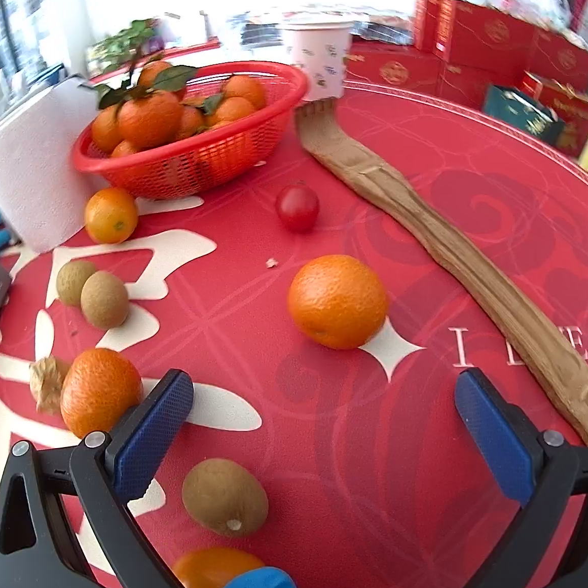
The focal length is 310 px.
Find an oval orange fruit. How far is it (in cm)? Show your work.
Location: (337, 297)
Endpoints: (296, 273), (379, 329)
Span in the image = sqrt((379 - 296)^2 + (329 - 273)^2) = 100 px
Real span: about 3.4 cm
Distance = focal length * real span / span in the image = 310 * 3.4 / 100 = 10.5 cm
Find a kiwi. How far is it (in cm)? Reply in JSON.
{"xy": [222, 496], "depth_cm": 7.1}
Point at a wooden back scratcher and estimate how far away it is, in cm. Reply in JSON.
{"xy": [574, 389], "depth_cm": 9.7}
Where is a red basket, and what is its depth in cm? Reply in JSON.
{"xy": [188, 167], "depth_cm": 14.5}
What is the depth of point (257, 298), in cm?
13.6
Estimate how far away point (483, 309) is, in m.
0.131
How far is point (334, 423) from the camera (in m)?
0.105
